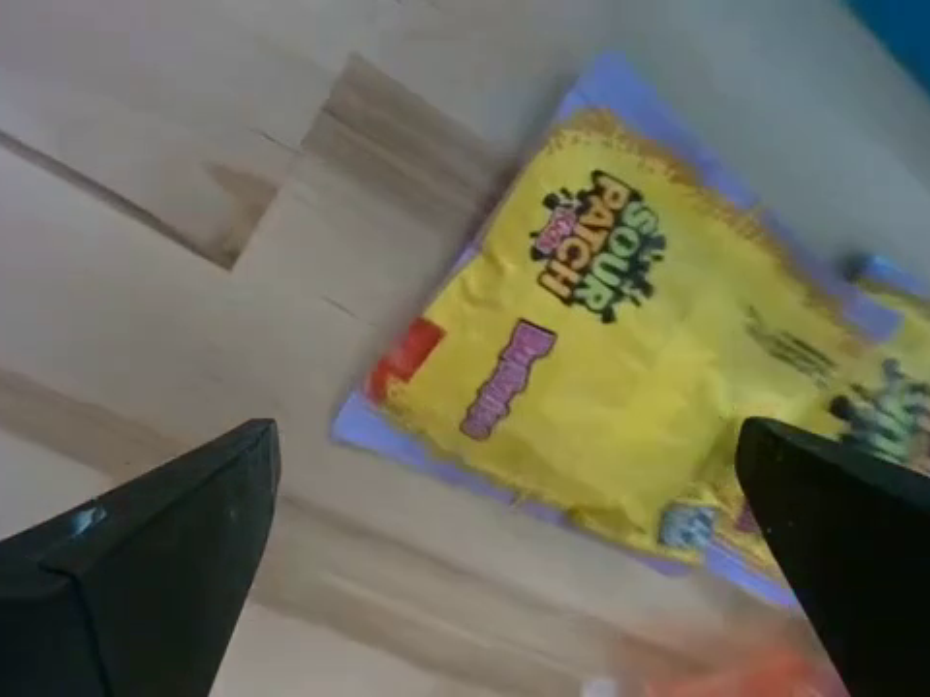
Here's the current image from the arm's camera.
**Left or right of the gripper: the yellow packet seen at [665, 368]?
(A) right
(B) left**
(A) right

**Measure how far the yellow packet seen at [665, 368] sits above or below the gripper's centerline in the wrist view.**
0.8cm up

